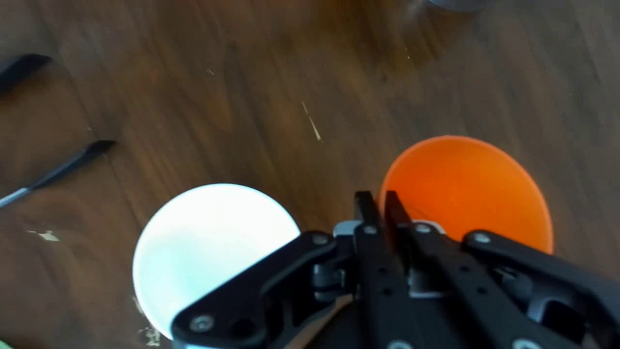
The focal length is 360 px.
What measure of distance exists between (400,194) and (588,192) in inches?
13.44

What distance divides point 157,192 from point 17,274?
128 millimetres

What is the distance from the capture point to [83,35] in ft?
1.006

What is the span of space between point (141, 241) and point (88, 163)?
8.9cm

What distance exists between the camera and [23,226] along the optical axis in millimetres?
295

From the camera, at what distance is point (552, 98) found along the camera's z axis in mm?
393

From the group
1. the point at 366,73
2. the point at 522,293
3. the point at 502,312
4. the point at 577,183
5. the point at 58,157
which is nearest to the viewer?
the point at 502,312

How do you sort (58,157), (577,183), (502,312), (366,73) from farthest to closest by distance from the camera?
(577,183)
(366,73)
(58,157)
(502,312)

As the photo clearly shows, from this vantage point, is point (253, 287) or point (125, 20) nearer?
point (253, 287)

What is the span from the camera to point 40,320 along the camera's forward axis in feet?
0.971

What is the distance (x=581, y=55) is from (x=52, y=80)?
53.7 cm

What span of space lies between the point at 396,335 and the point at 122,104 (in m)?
0.316

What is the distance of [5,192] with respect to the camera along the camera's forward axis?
29.4 centimetres

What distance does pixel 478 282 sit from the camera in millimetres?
92

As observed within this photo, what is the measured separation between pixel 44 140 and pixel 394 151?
313mm

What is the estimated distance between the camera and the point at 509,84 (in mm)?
384

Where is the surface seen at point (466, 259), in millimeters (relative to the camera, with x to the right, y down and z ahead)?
(45, 24, 103)

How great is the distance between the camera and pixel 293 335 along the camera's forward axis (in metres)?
0.112

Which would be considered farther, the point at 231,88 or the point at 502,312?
the point at 231,88

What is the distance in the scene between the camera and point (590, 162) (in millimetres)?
402

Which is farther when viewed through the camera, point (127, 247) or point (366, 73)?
point (366, 73)

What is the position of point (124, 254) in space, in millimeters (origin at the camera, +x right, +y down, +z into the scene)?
(-163, 68, 309)

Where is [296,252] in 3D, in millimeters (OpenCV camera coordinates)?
(-5, 24, 113)
